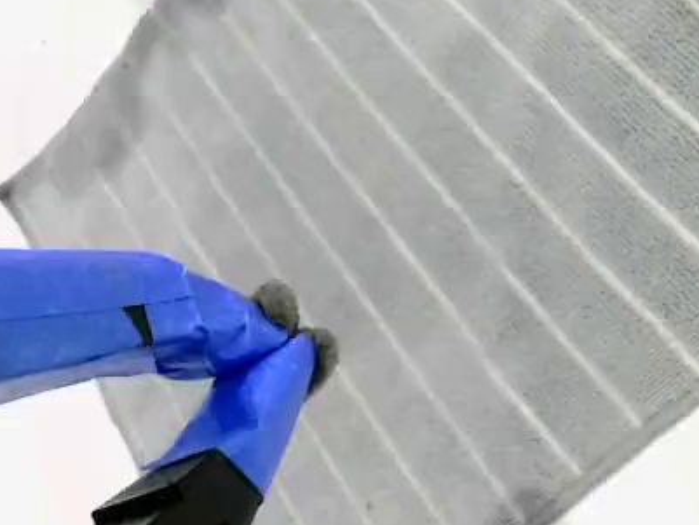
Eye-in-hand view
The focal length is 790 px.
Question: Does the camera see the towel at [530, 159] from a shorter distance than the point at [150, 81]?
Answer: Yes.

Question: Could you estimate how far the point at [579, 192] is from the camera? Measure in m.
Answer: Looks like 0.241 m.

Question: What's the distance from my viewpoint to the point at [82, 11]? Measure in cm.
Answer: Approximately 35.6 cm.

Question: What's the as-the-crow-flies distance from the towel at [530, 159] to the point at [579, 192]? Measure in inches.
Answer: The distance is about 0.8 in.

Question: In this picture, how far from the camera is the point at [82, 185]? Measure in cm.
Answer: The camera is 34.9 cm from the point at [82, 185].

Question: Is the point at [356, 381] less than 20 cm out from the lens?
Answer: No.

